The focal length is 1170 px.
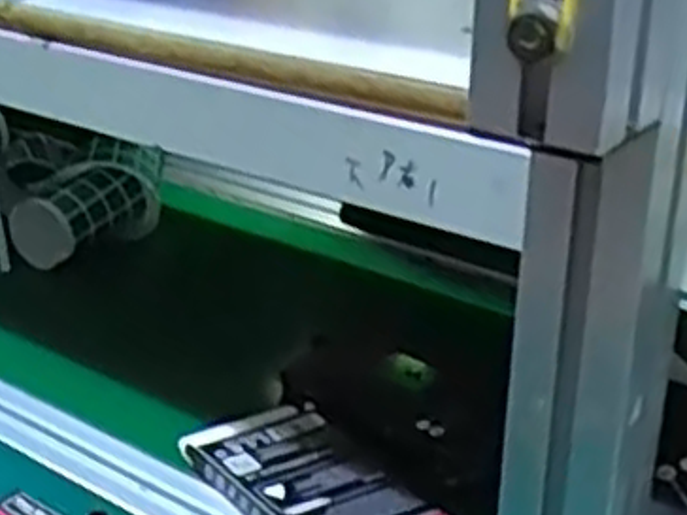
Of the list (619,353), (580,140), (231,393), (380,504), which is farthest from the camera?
(231,393)

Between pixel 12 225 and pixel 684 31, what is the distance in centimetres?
55.8

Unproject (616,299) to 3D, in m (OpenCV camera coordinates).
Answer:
(0.085, 0.013, 0.377)

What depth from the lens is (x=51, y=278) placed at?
80.3cm

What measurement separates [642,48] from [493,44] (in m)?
0.039

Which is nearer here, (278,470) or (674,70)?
(674,70)

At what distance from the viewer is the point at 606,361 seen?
1.267ft

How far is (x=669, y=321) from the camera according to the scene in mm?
400

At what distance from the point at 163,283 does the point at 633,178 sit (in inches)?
19.85

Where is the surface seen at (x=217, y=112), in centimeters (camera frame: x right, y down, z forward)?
(-15.3, -17.7, 142.4)

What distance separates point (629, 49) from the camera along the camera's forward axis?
0.314 meters

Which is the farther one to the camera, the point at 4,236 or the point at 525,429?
the point at 4,236

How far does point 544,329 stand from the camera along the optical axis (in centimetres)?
39.4

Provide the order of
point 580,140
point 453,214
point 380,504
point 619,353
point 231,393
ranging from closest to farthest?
1. point 580,140
2. point 619,353
3. point 453,214
4. point 380,504
5. point 231,393

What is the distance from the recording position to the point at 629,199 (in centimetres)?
36.2

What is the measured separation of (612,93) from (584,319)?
0.096 meters

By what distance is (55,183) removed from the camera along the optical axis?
81.2 cm

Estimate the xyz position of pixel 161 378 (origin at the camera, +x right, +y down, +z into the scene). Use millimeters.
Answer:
(-125, 83, 799)

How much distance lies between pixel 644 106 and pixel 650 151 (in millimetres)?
21

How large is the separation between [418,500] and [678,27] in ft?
0.969

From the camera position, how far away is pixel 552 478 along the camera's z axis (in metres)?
0.414

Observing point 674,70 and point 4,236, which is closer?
point 674,70

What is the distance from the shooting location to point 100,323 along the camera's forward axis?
809 mm
